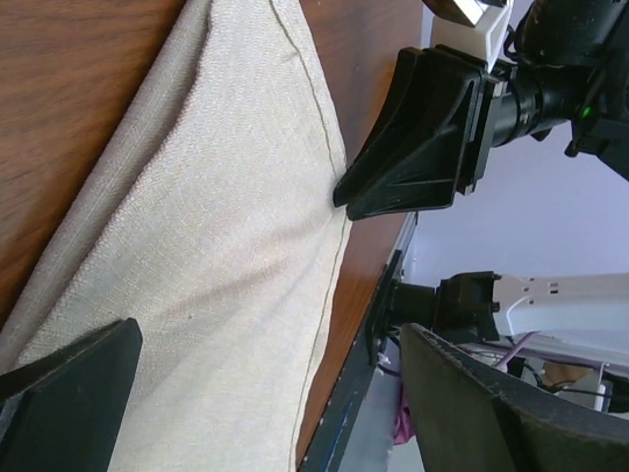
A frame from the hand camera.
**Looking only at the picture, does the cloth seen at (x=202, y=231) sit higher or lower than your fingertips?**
higher

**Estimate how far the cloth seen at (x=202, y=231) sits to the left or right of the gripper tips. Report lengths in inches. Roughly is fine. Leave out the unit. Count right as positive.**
-1

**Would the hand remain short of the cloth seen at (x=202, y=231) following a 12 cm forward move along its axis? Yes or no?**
no

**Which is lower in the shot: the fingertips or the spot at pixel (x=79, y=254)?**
the fingertips

